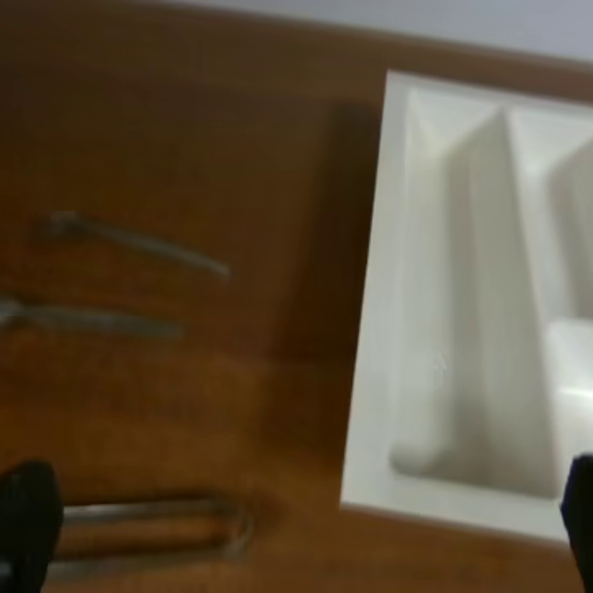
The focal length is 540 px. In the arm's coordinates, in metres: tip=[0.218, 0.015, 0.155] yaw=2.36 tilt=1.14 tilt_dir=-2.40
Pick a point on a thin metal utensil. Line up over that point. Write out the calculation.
Thin metal utensil: at (101, 519)
Where the gripper would land: below the image
Offset right in the image ≈ -0.078 m
Offset up in the image ≈ 0.040 m
Image right, in the arm's axes = (cos(yaw), sin(yaw)) = (cos(2.36), sin(2.36)) = (-0.710, 0.704)
Image up, in the arm's axes = (-sin(yaw), cos(yaw)) = (-0.704, -0.710)
Move = offset right × image right + offset up × image up = -0.078 × (-0.710, 0.704) + 0.040 × (-0.704, -0.710) = (0.027, -0.083) m
Target = tip + move = (0.218, 0.015) + (0.027, -0.083) = (0.245, -0.068) m
Length of the move = √(0.027² + (-0.083)²) = 0.087 m
Lined up already (within 0.02 m)? 0.087 ≥ 0.02, so no
